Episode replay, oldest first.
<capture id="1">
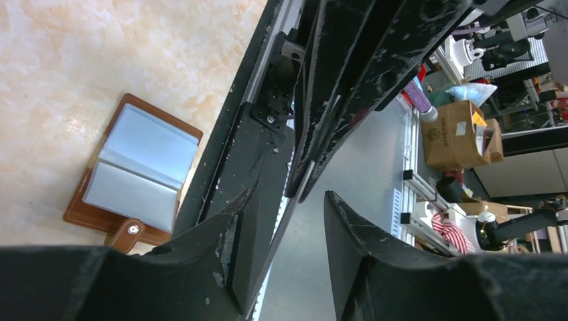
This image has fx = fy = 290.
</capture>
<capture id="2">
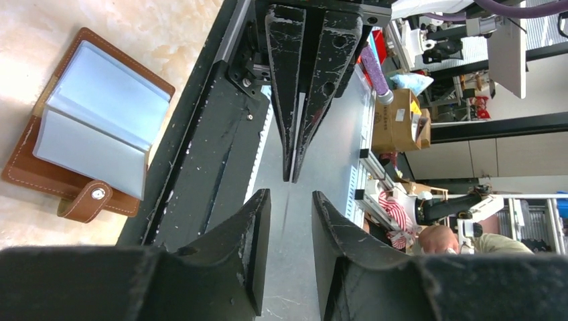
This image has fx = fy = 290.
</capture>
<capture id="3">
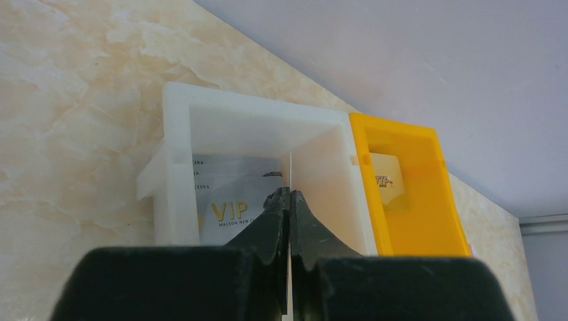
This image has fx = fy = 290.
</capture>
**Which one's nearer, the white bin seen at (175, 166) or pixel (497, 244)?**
white bin seen at (175, 166)

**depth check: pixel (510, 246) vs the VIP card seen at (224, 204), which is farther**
pixel (510, 246)

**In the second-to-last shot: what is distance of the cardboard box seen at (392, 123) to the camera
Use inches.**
117.9

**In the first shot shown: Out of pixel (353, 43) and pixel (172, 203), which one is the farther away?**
pixel (172, 203)

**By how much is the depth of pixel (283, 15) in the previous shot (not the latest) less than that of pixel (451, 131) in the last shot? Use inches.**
8.3

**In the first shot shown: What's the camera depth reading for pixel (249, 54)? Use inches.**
19.2

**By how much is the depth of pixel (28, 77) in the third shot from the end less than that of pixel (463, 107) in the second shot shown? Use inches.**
190.9

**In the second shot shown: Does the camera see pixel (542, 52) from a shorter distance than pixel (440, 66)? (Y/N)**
Y.

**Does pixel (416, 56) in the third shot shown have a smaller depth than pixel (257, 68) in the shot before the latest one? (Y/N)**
Y.

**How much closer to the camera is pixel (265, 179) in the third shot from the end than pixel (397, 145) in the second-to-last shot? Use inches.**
98.8

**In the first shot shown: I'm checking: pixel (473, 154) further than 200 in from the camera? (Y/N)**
N.

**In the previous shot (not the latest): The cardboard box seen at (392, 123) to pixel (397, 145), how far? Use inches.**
9.0

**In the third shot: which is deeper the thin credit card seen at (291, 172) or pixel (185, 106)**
thin credit card seen at (291, 172)

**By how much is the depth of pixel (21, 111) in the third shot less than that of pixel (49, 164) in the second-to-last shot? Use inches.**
2.6

